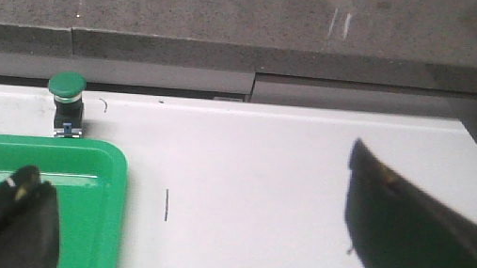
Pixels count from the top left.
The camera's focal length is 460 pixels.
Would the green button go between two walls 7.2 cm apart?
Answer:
yes
